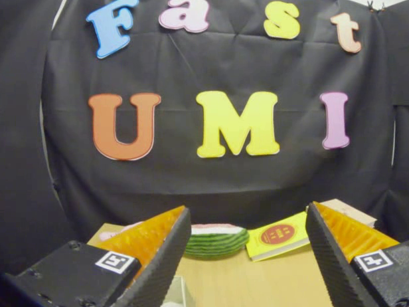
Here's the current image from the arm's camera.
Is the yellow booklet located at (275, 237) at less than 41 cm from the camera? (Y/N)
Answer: N
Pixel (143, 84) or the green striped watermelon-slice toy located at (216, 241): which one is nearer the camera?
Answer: the green striped watermelon-slice toy located at (216, 241)
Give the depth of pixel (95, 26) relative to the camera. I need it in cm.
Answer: 70.8 cm
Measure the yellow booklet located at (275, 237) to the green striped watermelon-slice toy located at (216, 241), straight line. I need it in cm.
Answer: 19.0 cm
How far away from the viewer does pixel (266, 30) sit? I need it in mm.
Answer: 714 mm
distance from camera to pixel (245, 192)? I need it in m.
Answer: 0.871 m
